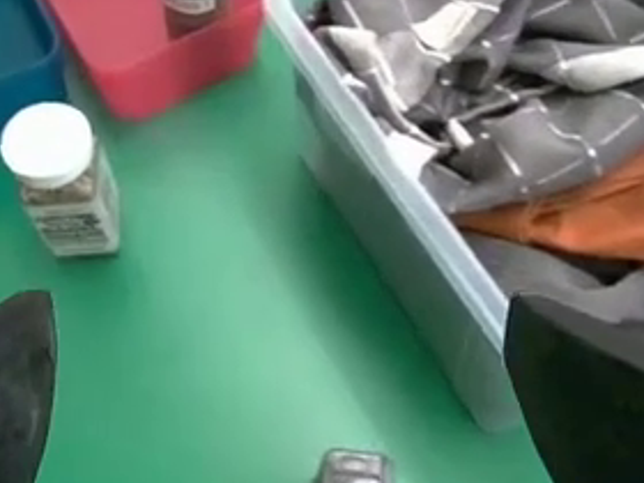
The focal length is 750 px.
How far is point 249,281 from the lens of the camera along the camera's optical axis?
0.46 meters

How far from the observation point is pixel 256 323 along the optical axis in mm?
444

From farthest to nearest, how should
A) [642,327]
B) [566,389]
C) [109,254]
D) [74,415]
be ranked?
1. [109,254]
2. [74,415]
3. [642,327]
4. [566,389]

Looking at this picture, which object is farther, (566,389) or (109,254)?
(109,254)

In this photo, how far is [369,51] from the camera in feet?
1.11

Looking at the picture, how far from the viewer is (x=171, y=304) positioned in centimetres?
44.5

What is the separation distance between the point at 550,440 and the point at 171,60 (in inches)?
15.92

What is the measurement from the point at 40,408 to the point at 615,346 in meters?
0.07

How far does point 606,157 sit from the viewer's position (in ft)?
1.07

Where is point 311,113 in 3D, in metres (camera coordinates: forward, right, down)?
(0.418, -0.007, -0.072)

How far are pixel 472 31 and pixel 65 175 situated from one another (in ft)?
0.68

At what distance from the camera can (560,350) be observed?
0.320 feet

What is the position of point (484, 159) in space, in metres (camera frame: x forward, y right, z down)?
(0.336, 0.069, -0.036)

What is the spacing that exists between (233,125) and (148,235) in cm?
9.9

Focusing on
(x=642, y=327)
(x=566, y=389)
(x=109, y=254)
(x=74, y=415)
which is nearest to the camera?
(x=566, y=389)

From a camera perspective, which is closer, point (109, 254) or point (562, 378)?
point (562, 378)

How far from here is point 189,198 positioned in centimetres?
47.7

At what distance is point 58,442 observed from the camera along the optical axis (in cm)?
40.4

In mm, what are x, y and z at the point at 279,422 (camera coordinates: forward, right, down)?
(420, -25, 99)

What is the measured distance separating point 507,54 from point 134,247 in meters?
0.24

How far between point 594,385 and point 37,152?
1.061 feet

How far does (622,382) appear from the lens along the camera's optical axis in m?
0.09

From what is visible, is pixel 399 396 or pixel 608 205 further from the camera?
pixel 399 396
